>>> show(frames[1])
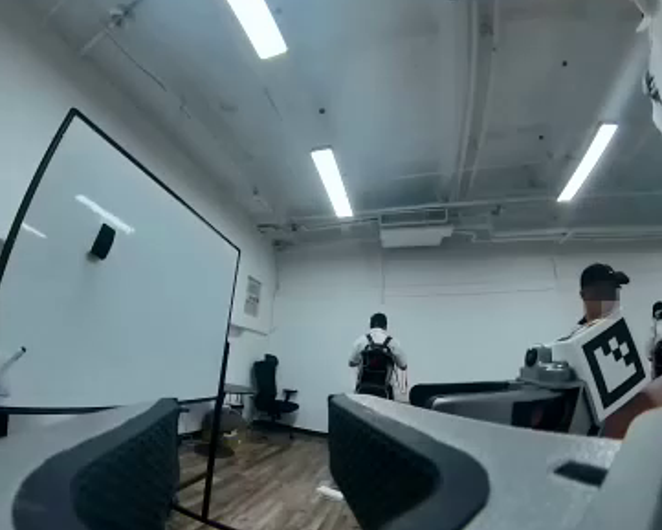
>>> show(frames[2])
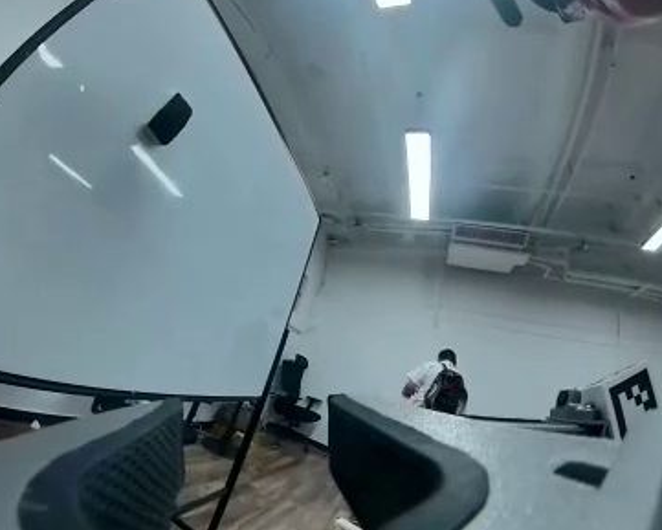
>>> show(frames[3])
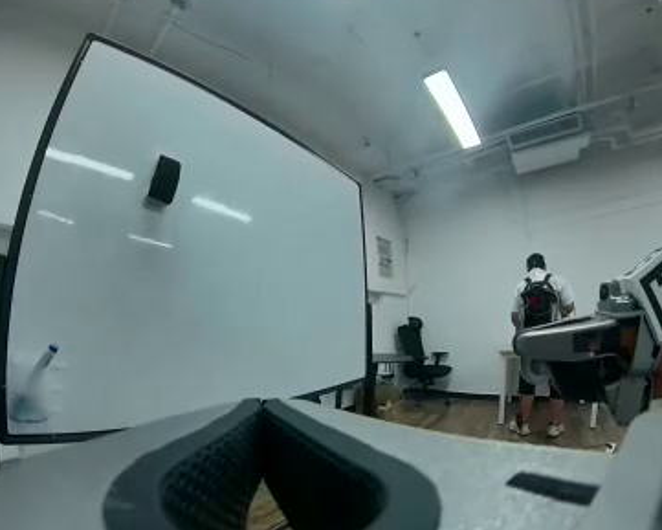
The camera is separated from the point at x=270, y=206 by 2.6 feet.
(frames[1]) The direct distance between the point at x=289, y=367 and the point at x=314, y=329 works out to 2.4 feet.
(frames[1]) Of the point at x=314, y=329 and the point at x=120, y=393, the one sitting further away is the point at x=314, y=329.
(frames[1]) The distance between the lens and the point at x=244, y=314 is 12.2 feet.
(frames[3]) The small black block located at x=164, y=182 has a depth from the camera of 1.7 feet.
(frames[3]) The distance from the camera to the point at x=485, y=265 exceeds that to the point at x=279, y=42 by 5.8 feet.
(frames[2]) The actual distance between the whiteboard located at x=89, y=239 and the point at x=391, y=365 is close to 12.6 feet.
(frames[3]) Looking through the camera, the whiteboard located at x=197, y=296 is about 1.8 feet away.
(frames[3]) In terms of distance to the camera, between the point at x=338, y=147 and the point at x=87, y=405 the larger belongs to the point at x=338, y=147.
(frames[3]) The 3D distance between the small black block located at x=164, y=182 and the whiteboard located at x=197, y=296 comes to 0.9 feet.
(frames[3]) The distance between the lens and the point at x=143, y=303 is 1.5 feet.
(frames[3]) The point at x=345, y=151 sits 11.2 feet from the camera.
